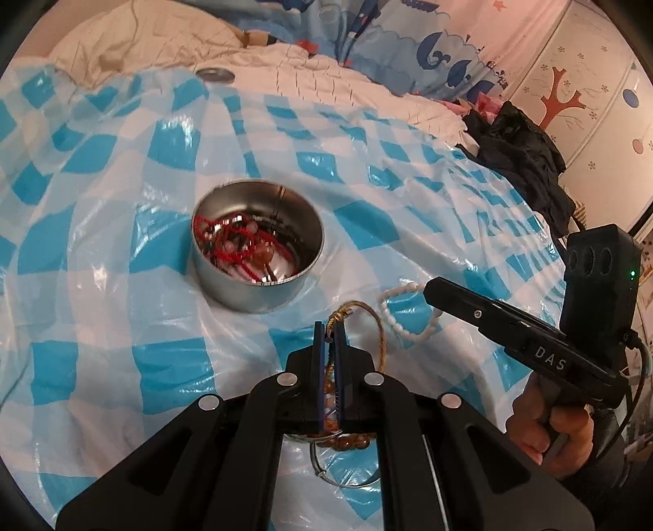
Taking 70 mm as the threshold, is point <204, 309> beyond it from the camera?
Yes.

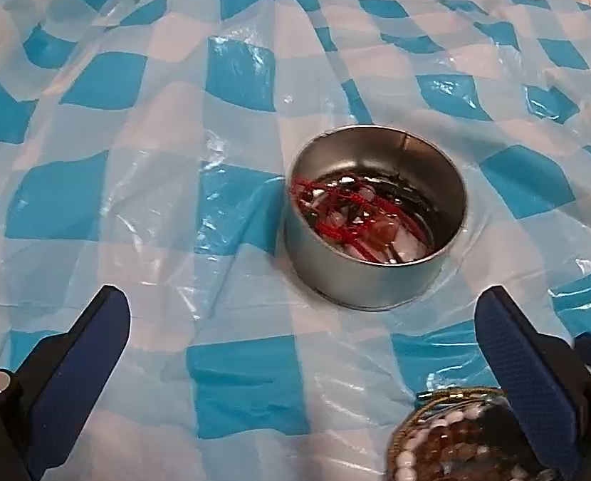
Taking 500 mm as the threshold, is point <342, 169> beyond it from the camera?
No.

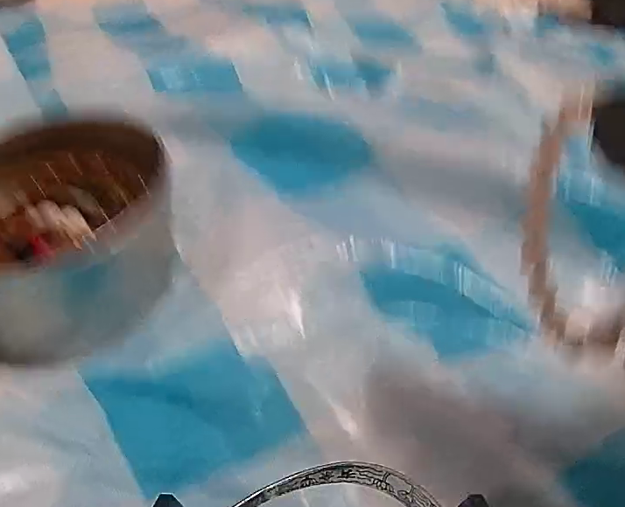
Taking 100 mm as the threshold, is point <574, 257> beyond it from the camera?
Yes.

